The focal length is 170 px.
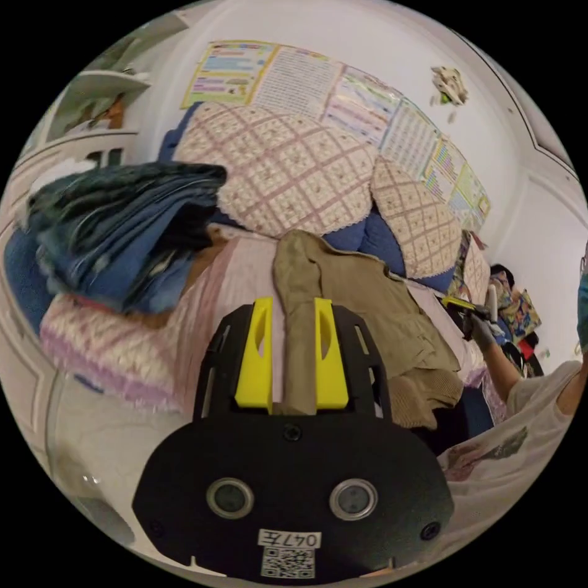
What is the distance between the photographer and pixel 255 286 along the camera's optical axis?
2.792 feet

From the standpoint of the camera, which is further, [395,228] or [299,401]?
[395,228]

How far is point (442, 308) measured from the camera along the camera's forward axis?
1.572m

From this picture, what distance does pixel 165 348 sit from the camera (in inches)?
19.27

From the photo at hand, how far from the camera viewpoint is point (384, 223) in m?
1.548

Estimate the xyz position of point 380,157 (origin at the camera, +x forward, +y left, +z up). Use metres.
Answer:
(1.390, -0.914, 1.458)

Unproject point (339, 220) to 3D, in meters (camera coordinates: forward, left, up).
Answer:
(1.387, -0.384, 0.630)

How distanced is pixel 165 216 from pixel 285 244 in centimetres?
92.5

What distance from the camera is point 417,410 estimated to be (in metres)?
0.454

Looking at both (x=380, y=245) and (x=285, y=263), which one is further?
(x=380, y=245)

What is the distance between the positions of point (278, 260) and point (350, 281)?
0.514 metres

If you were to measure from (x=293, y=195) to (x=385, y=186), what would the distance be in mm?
995

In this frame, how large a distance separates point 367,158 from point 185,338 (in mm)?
1959

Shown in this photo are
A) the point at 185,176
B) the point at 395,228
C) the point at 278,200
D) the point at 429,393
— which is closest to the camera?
the point at 185,176

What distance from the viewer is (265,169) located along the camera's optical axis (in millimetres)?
1131

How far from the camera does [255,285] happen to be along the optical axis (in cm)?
85.7

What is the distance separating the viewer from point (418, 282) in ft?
6.260

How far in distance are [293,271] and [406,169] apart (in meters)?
2.437

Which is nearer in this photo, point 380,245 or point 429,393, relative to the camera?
point 429,393

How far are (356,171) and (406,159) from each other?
1392mm

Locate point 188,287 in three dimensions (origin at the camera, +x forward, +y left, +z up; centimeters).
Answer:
(70.5, 47.4, 3.2)

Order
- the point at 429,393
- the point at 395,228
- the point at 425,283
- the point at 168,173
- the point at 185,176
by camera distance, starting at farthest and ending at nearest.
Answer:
the point at 425,283 > the point at 395,228 > the point at 429,393 > the point at 185,176 > the point at 168,173
